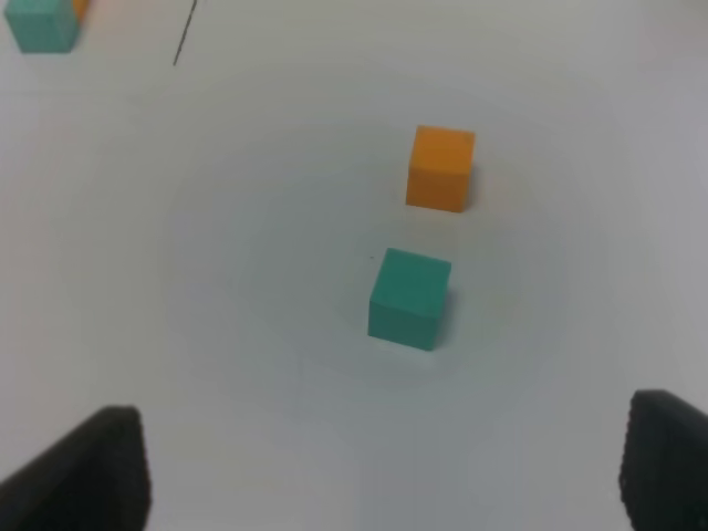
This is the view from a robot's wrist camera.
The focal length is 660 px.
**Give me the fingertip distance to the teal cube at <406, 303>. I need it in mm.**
260

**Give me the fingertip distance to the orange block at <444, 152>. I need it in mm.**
353

